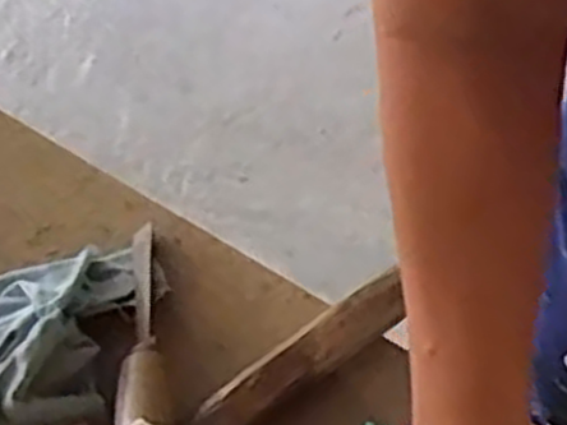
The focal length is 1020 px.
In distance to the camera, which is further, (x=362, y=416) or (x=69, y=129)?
(x=69, y=129)

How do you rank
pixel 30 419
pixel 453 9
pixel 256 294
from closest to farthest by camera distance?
pixel 453 9 → pixel 30 419 → pixel 256 294

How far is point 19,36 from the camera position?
5.381 feet

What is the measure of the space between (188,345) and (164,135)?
895 mm

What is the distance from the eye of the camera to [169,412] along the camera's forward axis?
0.591 metres

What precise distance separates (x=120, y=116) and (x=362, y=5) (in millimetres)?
428

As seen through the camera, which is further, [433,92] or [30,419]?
[30,419]

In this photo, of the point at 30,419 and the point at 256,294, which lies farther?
the point at 256,294

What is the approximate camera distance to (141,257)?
0.709 m

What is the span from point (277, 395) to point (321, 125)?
93.8 centimetres

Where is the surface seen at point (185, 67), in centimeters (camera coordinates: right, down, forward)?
(-15.7, -23.3, 161.6)

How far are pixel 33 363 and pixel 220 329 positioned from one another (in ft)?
0.412

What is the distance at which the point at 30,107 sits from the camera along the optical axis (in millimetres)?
1550

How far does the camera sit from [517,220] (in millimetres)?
398

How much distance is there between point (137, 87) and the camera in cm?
157.7

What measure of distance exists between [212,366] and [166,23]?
3.642 ft

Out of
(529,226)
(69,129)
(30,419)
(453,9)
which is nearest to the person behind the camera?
(453,9)

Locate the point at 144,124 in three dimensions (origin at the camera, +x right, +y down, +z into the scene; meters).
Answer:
(-0.212, -0.134, 1.539)

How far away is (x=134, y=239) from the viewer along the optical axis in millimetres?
719

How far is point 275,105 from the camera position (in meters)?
1.562

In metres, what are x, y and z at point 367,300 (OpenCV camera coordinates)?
(0.052, 0.055, 0.655)

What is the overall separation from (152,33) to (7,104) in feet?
0.870

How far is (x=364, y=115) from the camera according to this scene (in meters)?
1.536
